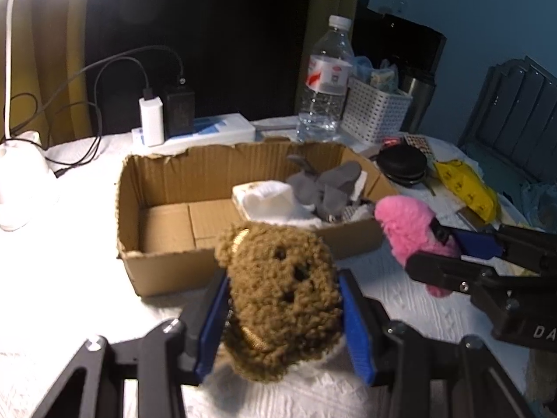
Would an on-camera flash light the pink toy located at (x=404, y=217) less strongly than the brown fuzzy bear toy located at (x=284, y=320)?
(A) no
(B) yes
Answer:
(B) yes
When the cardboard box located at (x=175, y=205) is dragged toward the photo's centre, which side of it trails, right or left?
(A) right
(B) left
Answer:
(B) left
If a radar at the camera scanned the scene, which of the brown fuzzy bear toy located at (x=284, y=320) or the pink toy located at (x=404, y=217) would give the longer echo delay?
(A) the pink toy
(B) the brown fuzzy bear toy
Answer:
(A) the pink toy
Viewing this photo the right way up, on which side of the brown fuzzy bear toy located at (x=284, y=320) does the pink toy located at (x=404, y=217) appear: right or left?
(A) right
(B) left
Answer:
(A) right
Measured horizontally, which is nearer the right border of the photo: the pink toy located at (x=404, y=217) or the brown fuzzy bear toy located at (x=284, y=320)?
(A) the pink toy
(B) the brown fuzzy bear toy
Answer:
(A) the pink toy
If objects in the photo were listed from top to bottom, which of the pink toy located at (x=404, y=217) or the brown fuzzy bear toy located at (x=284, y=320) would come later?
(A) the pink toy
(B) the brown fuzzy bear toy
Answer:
(B) the brown fuzzy bear toy
